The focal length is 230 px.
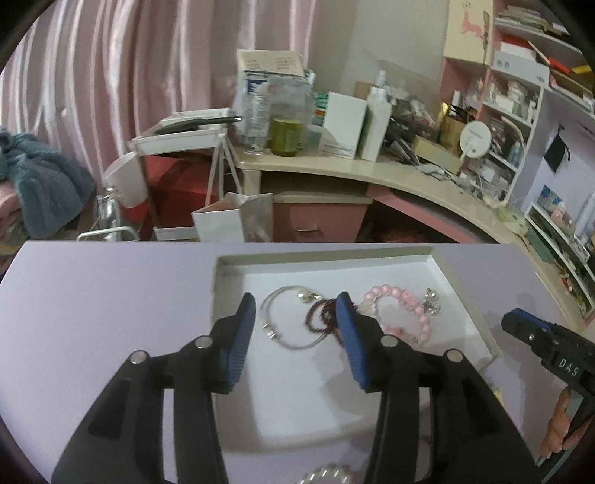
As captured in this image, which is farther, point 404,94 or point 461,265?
point 404,94

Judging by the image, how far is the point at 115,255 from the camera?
233mm

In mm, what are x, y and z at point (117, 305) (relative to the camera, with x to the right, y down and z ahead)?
(-195, 68, 185)

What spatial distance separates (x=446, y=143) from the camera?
806 mm

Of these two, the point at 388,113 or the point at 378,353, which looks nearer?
the point at 378,353

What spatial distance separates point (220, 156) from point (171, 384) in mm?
469

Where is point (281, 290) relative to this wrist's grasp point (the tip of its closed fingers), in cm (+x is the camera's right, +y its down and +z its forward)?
(-1.6, 1.5, 10.6)

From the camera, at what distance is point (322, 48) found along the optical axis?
24.80 inches

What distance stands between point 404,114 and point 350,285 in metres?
0.83

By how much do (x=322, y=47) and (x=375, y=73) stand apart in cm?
25.7

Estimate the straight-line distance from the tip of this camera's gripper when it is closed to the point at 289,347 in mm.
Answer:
85

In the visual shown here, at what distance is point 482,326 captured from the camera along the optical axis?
19.8cm

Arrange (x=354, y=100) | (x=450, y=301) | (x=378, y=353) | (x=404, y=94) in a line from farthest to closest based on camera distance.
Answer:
1. (x=404, y=94)
2. (x=354, y=100)
3. (x=450, y=301)
4. (x=378, y=353)

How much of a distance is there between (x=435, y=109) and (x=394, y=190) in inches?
24.89

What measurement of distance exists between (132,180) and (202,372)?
486 millimetres

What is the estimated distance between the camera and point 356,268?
0.27 metres

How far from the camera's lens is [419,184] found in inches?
23.36

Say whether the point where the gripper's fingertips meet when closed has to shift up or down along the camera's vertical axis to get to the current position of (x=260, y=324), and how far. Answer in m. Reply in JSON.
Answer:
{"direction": "down", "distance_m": 0.042}

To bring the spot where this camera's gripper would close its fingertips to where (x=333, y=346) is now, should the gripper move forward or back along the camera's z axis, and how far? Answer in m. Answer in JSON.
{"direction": "forward", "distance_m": 0.066}

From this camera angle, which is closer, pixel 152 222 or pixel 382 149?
pixel 152 222

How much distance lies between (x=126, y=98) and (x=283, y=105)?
1.916 ft

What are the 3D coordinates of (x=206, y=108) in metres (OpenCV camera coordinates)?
(-0.315, -0.471, 0.654)

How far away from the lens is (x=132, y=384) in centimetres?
4.9

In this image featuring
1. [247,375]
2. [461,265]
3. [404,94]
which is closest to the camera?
[247,375]

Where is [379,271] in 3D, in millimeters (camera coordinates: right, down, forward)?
(106, 37, 275)

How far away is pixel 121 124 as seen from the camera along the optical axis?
55.5 centimetres

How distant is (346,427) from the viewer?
0.451 feet
